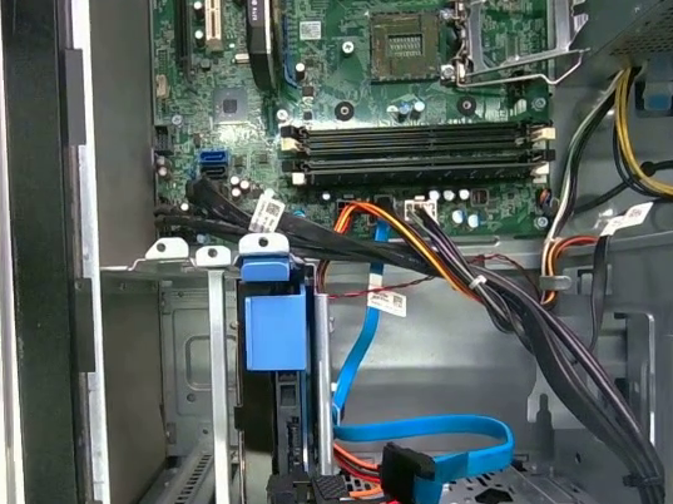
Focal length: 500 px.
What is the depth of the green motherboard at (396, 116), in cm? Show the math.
True size ≈ 24.5 cm
Edges: (156, 112), (548, 119)
Apparent size = √((548 − 156)² + (119 − 112)²) = 392 px
Distance = focal length × true size / apparent size = 500 × 24.5 / 392 = 31.2 cm
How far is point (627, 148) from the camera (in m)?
0.275
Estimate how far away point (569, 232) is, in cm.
31.0
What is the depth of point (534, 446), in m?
0.326
